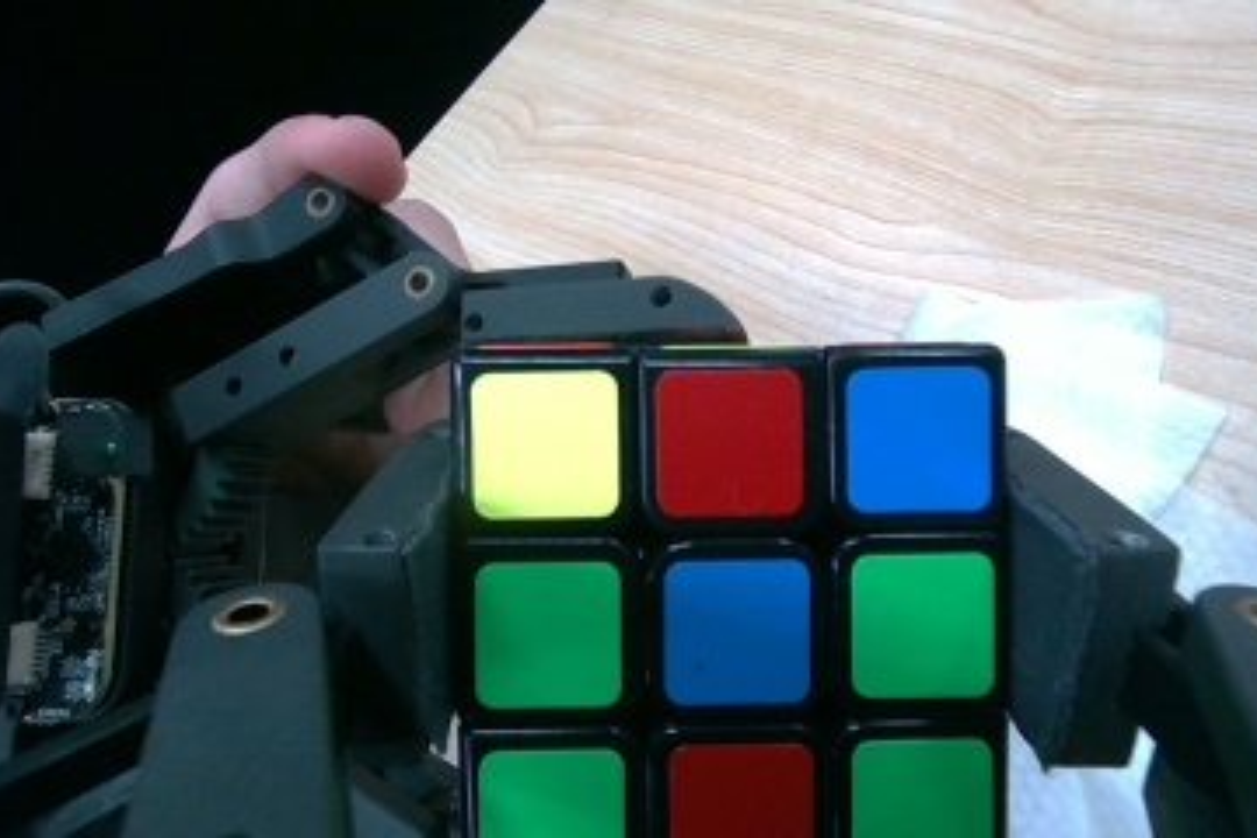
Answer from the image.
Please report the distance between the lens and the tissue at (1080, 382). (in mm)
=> 189 mm
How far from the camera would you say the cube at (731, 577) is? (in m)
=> 0.078 m
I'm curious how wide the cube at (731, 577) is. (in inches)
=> 0.6 in
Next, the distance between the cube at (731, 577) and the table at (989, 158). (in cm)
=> 21.0 cm
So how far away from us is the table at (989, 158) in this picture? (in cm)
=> 23.6 cm
